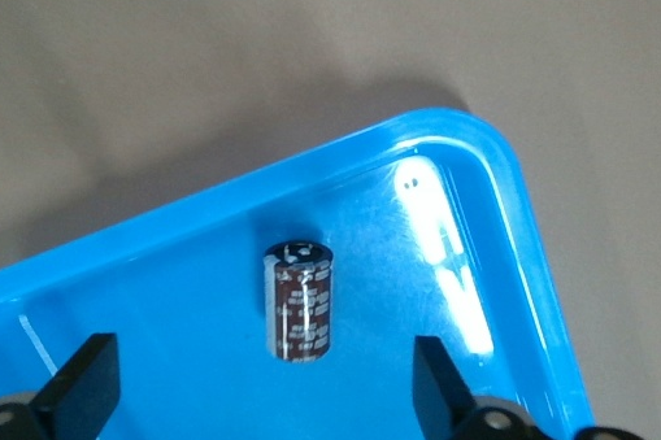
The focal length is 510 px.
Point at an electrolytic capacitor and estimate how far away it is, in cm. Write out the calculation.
Position in the image: (296, 303)
Opposite edges: (298, 240), (298, 362)
Span in pixels = 362 - 240 = 122 px
Actual span ≈ 5.2 cm
Depth = focal length · actual span / span in pixels = 510 · 5.2 / 122 = 21.7 cm
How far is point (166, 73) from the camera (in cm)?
21.6
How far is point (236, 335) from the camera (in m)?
0.25
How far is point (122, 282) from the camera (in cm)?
23.8
